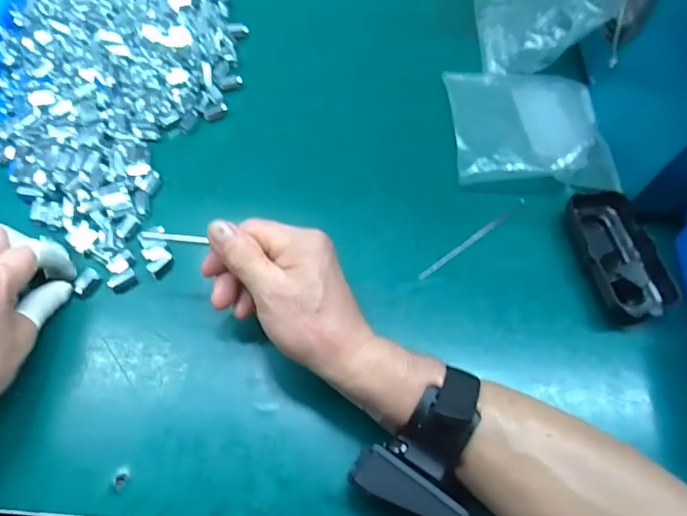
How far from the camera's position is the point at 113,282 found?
15.54 inches

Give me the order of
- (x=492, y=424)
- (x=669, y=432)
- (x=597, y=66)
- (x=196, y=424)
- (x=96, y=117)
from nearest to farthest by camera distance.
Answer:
(x=492, y=424)
(x=196, y=424)
(x=669, y=432)
(x=96, y=117)
(x=597, y=66)

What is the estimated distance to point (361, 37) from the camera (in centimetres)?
55.9

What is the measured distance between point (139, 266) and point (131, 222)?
1.62 inches

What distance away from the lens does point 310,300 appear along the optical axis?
323 mm

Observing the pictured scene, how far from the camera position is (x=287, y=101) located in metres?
0.513

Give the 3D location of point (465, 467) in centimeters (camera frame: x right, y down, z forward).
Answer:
(7.2, 12.5, 31.5)

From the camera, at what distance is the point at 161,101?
1.557 ft

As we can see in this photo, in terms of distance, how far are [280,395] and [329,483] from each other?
69 mm

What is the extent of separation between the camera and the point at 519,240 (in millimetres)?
447

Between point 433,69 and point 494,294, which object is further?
point 433,69

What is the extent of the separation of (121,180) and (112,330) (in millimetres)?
132

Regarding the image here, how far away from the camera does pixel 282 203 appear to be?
0.461m

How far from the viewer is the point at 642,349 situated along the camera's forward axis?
1.407ft

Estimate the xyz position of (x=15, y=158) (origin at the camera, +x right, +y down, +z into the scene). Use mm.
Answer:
(-288, -87, 439)

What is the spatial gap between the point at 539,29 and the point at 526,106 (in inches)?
3.25

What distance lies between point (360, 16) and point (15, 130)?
1.198ft

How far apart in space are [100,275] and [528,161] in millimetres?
370

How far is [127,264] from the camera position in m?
0.403

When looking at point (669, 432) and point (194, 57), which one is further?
point (194, 57)

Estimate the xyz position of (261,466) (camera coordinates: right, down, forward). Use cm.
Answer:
(-5.6, 14.3, 35.2)

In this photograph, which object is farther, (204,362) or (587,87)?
(587,87)

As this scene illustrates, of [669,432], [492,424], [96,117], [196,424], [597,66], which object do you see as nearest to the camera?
[492,424]
